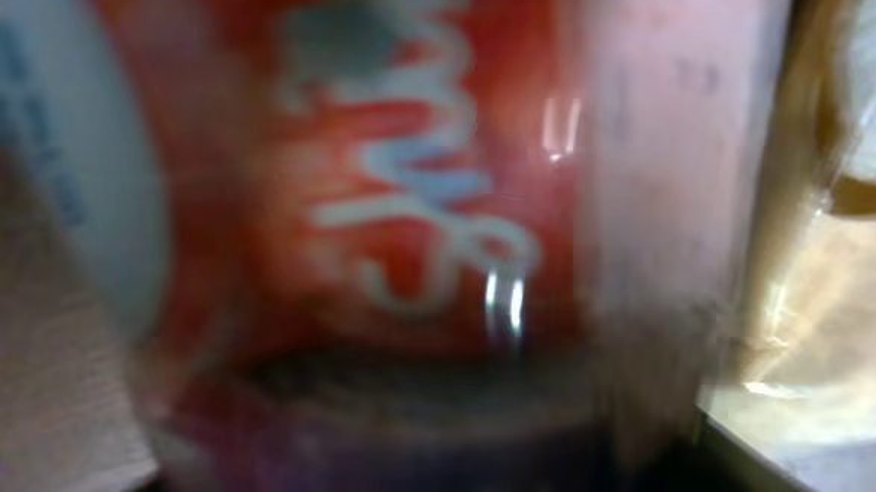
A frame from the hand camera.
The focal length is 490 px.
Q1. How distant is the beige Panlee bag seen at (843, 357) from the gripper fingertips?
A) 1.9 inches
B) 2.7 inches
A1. B) 2.7 inches

